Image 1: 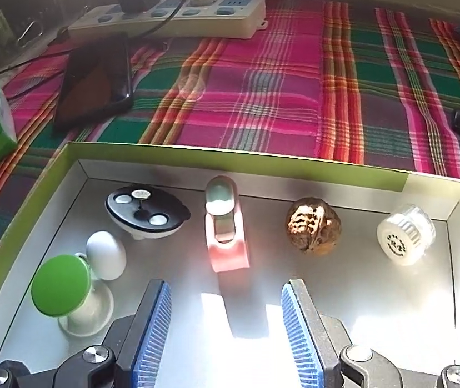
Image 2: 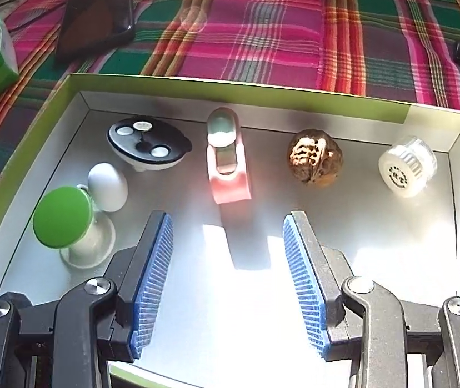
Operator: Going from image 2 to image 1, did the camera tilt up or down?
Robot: up
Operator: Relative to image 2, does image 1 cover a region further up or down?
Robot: up
